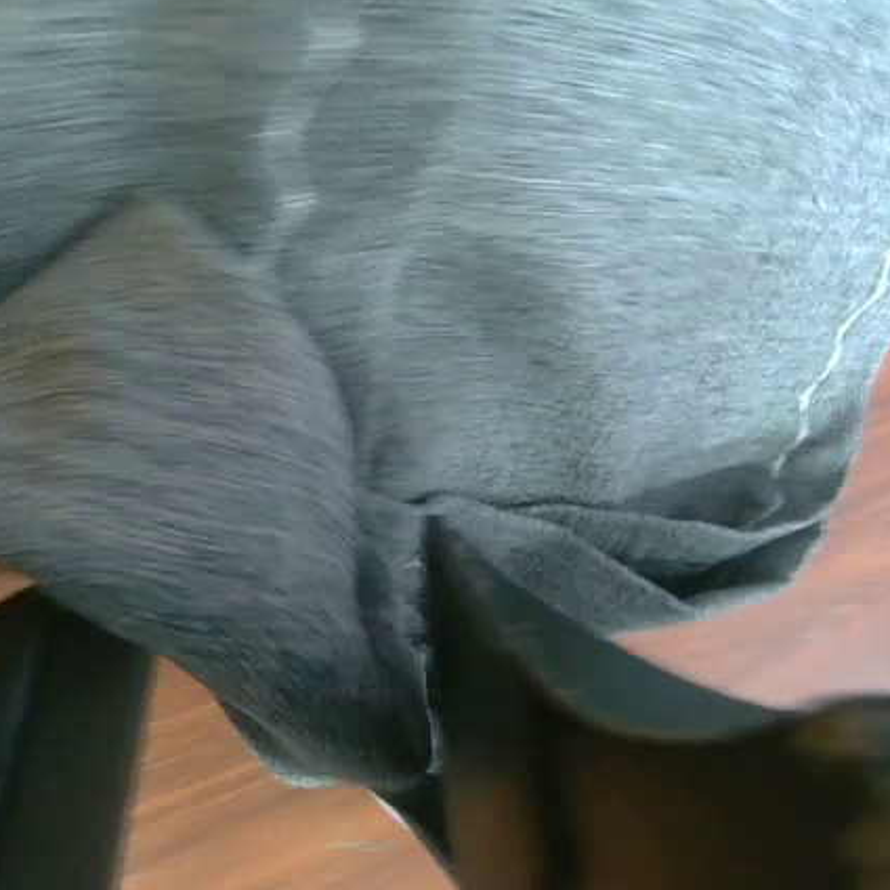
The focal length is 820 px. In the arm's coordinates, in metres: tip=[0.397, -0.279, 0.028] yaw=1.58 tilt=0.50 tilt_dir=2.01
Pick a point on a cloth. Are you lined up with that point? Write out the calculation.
Cloth: pixel (248, 234)
Going straight down, the gripper lands at: (293, 528)
Offset right in the image ≈ -0.004 m
Offset up in the image ≈ 0.057 m
Image right, in the arm's axes = (cos(yaw), sin(yaw)) = (cos(1.58), sin(1.58)) = (-0.009, 1.000)
Image up, in the arm's axes = (-sin(yaw), cos(yaw)) = (-1.000, -0.009)
Move = offset right · image right + offset up · image up = -0.004 · (-0.009, 1.000) + 0.057 · (-1.000, -0.009) = (-0.057, -0.005) m
New position = tip + move = (0.397, -0.279) + (-0.057, -0.005) = (0.340, -0.284) m
Distance to move = √((-0.057)² + (-0.005)²) = 0.057 m
Lined up (within 0.02 m)? 0.057 ≥ 0.02, so no
